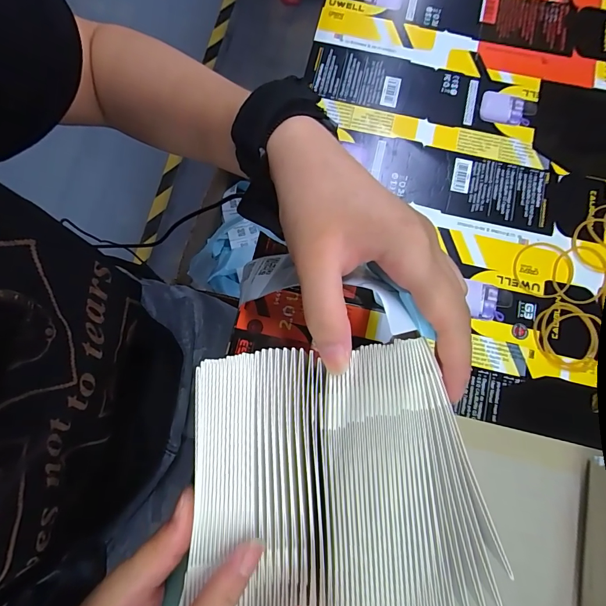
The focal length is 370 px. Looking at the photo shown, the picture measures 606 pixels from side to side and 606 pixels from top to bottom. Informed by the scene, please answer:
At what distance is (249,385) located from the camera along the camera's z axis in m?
0.166

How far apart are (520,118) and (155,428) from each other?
432 millimetres

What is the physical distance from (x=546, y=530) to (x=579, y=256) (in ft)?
0.674

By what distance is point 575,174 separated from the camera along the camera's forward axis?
31.6 cm

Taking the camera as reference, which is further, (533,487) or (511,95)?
(511,95)

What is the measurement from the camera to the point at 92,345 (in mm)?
236

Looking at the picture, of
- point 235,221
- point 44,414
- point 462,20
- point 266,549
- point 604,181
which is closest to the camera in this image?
point 266,549

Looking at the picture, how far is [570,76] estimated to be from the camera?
1.100 ft

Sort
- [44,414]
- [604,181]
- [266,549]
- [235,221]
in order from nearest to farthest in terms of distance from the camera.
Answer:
[266,549] → [44,414] → [604,181] → [235,221]

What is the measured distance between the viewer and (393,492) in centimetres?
15.6

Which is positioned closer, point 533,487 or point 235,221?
point 533,487

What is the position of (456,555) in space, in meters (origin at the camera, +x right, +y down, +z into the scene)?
(0.062, 0.102, 0.151)

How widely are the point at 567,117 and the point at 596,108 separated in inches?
1.16

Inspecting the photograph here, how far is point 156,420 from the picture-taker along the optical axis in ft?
1.167

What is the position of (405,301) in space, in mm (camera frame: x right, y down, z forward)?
(45, -1, 165)

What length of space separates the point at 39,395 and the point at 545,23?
0.499 metres

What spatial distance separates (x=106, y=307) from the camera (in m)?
0.251

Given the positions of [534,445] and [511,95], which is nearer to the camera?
[534,445]

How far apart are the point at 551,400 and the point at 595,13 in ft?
1.183

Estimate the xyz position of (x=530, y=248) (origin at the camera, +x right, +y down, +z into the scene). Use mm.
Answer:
(183, -44, 302)

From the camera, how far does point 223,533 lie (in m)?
0.153

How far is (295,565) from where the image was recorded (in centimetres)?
15.0

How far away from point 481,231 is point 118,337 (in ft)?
0.949
